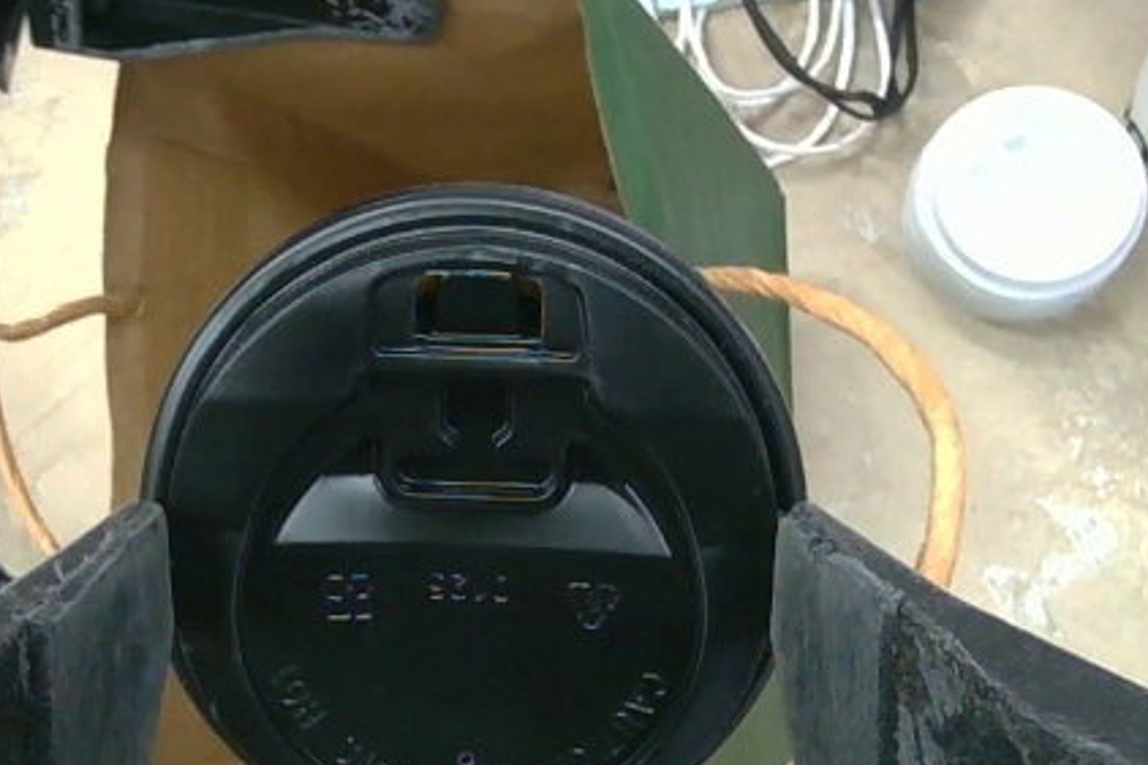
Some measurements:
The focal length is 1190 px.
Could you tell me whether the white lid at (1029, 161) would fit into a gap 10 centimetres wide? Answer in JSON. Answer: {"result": true}
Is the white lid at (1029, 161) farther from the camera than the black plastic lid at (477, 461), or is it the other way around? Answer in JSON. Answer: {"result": "white lid"}
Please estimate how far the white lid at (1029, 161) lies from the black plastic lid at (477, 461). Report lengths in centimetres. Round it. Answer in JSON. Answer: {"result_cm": 41}
